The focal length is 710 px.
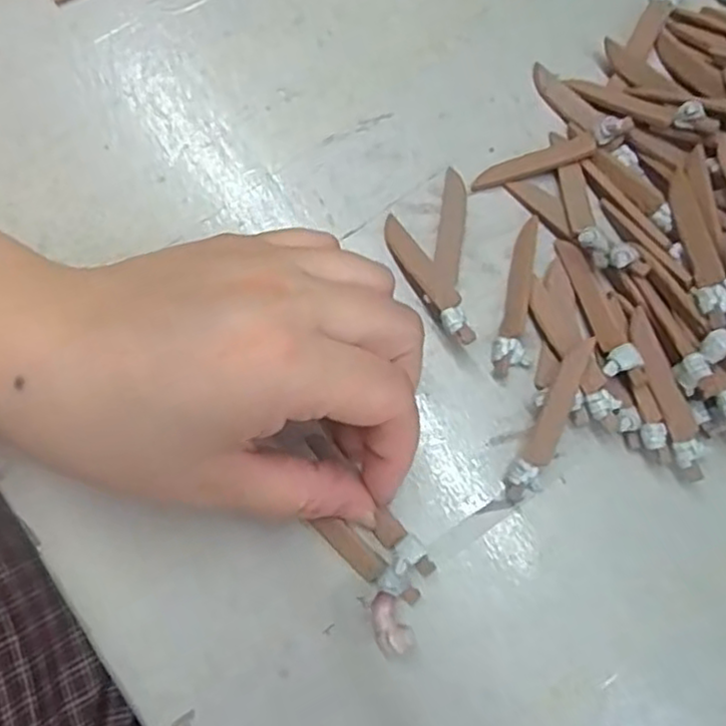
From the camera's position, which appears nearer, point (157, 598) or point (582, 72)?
point (157, 598)

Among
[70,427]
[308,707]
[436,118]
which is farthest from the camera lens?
[436,118]

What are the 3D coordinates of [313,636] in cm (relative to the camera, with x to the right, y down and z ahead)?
(-1.6, 9.0, 23.5)

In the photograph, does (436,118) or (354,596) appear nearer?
(354,596)

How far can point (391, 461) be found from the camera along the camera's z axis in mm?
223

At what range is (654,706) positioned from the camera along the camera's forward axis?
23.1 centimetres

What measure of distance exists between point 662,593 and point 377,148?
0.616 feet

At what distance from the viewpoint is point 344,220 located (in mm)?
264

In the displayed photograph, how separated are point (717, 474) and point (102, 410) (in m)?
0.201

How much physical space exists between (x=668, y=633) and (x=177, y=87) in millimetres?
264

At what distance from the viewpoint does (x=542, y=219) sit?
258 mm

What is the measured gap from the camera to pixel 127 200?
0.267 meters

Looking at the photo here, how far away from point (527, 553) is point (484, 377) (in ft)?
0.201

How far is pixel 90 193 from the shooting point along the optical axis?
0.875ft

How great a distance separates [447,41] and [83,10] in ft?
0.475

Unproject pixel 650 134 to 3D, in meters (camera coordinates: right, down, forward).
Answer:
(0.103, -0.082, 0.256)

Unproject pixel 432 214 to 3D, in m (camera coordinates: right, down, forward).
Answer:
(0.026, -0.055, 0.264)

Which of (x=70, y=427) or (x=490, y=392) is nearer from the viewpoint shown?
(x=70, y=427)

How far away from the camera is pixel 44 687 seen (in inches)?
12.42

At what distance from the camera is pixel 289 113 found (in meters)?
0.274

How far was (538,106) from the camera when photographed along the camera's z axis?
0.271 meters

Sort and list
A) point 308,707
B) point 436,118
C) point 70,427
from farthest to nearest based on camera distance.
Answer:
point 436,118
point 308,707
point 70,427

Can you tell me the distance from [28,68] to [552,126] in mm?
204
